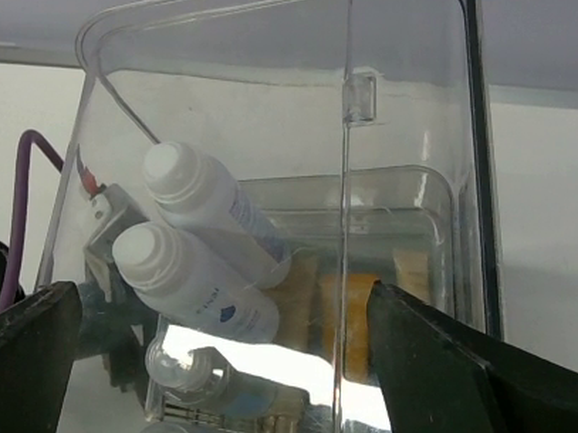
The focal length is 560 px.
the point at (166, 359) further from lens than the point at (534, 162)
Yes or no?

No

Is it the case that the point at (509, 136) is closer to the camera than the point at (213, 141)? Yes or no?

No

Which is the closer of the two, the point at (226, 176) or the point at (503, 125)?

point at (226, 176)

